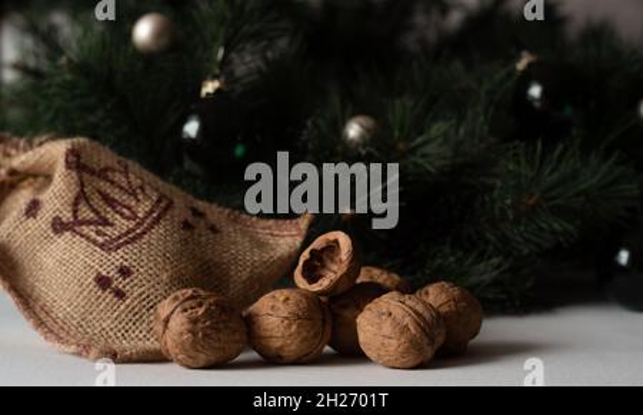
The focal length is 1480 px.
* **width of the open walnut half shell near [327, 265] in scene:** 4 cm
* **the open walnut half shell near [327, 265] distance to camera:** 76 cm
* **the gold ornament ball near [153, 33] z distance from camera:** 89 cm
